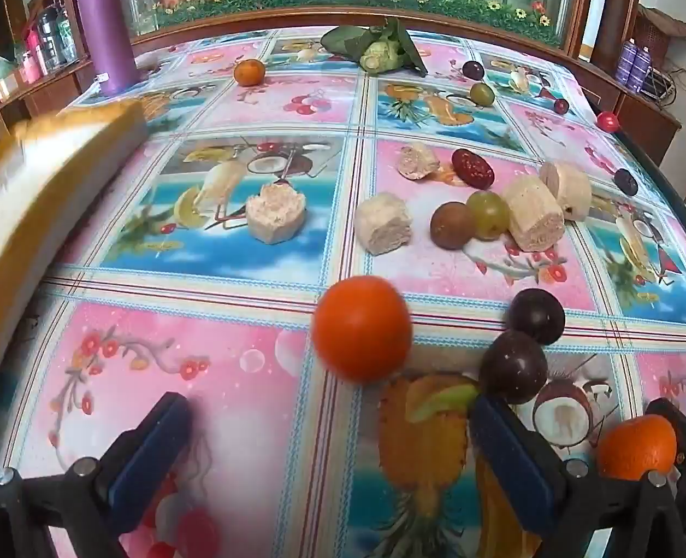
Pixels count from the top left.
How much distance separates the camera from the spot at (111, 258)?
[a] 3.1 inches [b] 5.9 inches
Answer:
[b] 5.9 inches
How much distance separates the camera from the spot at (483, 522)?
[a] 12.7 inches [b] 3.3 inches [c] 6.5 inches [d] 1.7 inches
Answer:
[b] 3.3 inches
How much distance separates the camera from the brown fruit at pixel (453, 225)?
[a] 5.7 inches [b] 10.7 inches
Answer:
[a] 5.7 inches
How much distance separates the camera from the red date at pixel (472, 169)?
[a] 28.4 inches [b] 56.2 inches [c] 7.2 inches [d] 14.3 inches
Answer:
[c] 7.2 inches
How much distance separates the camera from the spot at (424, 80)?
[a] 12.5 inches [b] 3.3 inches [c] 24.5 inches [d] 6.4 inches
Answer:
[a] 12.5 inches
How much distance separates the camera from the leafy green fruit at pixel (382, 53)?
[a] 11.5 inches [b] 7.3 inches
Answer:
[a] 11.5 inches
Let me know the depth of the orange-red round fruit at pixel (361, 329).
[a] 3.9 inches [b] 2.7 inches [c] 5.5 inches
Answer:
[a] 3.9 inches
